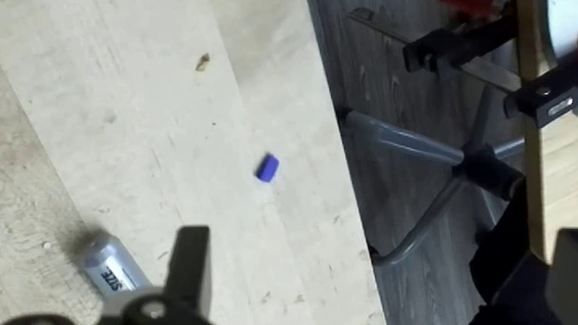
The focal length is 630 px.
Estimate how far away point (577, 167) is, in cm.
49.7
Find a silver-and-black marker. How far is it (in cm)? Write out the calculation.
Pixel: (108, 264)
Edges: (93, 283), (130, 254)
Size in pixels = √((130 − 93)² + (283 − 254)²) = 47 px
True size ≈ 2.1 cm
Distance = focal length × true size / size in pixels = 630 × 2.1 / 47 = 28.1 cm
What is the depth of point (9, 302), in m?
0.304
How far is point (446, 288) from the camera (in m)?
1.719
